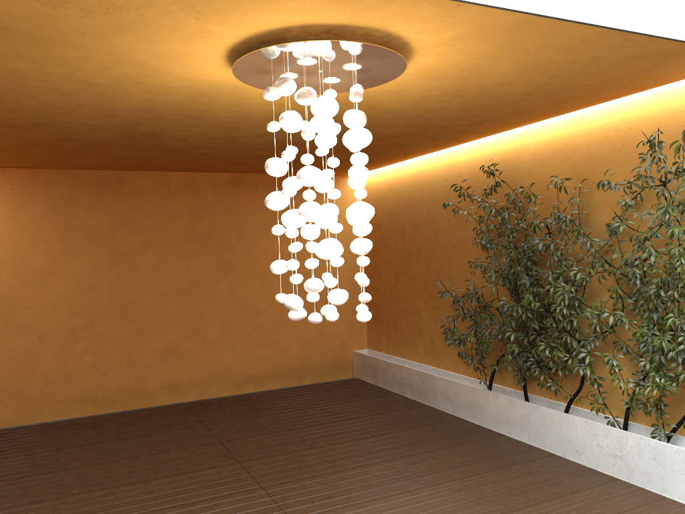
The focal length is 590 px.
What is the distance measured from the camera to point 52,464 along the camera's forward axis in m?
5.50

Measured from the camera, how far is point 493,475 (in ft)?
15.9

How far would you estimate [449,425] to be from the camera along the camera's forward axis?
6236 millimetres

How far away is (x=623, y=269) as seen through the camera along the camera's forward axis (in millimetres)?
4845

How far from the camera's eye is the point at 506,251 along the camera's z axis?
5.61 metres

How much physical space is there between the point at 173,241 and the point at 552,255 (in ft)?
15.6

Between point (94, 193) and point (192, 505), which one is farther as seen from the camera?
point (94, 193)

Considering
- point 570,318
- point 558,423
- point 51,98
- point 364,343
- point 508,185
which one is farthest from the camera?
point 364,343

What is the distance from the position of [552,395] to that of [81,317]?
214 inches

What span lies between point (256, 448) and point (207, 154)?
3.13m

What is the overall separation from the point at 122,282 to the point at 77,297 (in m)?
0.53

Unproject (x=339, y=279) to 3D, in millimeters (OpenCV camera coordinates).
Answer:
(-44, 330, 8728)

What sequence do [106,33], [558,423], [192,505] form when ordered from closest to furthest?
1. [106,33]
2. [192,505]
3. [558,423]

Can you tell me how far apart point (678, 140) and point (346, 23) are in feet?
8.41

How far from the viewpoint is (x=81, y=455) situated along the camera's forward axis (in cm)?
574

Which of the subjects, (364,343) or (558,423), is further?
(364,343)

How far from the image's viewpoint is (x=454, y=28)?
3034 mm

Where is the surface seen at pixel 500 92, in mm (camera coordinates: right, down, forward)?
(1150, -1204, 4332)

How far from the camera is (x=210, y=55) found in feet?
10.8

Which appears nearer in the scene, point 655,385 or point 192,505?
point 655,385

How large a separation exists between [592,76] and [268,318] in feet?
17.8

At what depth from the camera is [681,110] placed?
14.3 ft

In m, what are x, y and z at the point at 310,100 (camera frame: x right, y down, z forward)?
(-0.17, -0.82, 3.11)
